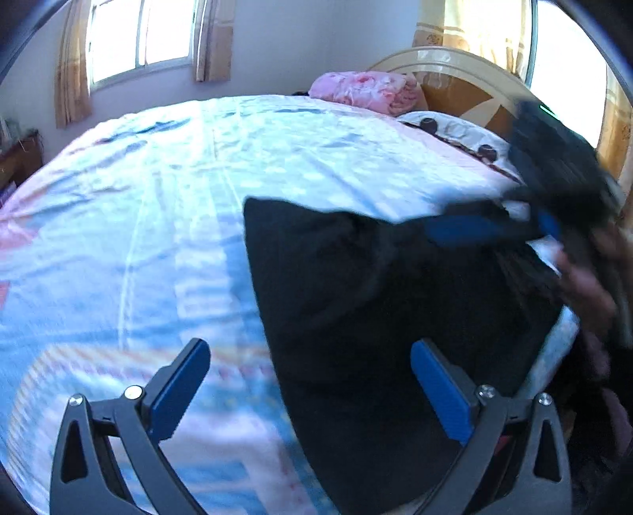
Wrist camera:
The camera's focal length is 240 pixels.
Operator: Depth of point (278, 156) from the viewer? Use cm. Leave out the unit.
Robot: 37.3
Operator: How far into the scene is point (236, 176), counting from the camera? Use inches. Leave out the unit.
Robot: 12.3
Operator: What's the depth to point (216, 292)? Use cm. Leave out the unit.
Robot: 17.5
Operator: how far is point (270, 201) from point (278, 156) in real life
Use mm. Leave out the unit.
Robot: 207
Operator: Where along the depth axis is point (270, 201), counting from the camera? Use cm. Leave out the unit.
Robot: 21.2
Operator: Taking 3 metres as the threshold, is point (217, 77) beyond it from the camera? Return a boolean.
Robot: False
